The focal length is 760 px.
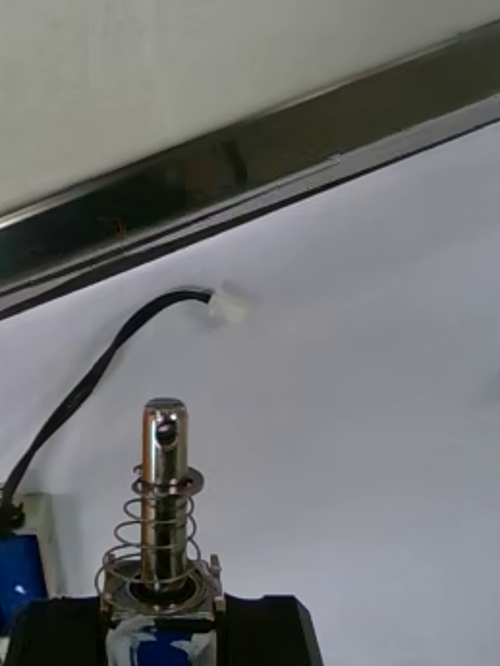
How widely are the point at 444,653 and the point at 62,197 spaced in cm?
16.0

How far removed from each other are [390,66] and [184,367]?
0.252ft

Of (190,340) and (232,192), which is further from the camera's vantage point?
(190,340)

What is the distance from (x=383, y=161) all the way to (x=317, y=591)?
10.6 centimetres

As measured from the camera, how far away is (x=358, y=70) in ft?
0.506

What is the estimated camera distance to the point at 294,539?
18.9 cm

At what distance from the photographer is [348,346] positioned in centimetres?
17.4

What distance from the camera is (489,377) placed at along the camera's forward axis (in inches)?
7.25

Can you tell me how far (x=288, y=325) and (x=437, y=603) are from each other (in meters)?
0.087

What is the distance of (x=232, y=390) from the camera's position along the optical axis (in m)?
0.172

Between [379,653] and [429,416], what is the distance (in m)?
0.067

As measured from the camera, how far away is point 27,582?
0.539 feet

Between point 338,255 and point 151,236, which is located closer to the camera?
point 151,236

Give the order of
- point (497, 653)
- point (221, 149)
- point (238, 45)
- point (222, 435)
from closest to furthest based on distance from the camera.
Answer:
point (221, 149) < point (238, 45) < point (222, 435) < point (497, 653)

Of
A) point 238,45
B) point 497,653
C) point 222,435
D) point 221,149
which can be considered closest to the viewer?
point 221,149

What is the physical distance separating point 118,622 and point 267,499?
0.291ft

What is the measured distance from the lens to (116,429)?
169 millimetres

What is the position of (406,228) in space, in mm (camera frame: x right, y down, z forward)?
(33, -23, 167)

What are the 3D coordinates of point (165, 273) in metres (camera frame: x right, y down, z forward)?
(-0.018, -0.013, 0.158)

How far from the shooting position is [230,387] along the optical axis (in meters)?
0.171

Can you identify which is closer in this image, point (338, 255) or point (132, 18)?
point (132, 18)

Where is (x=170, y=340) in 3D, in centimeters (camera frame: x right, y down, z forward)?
(-1.7, 0.2, 16.4)

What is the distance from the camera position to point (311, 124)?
12.4 cm
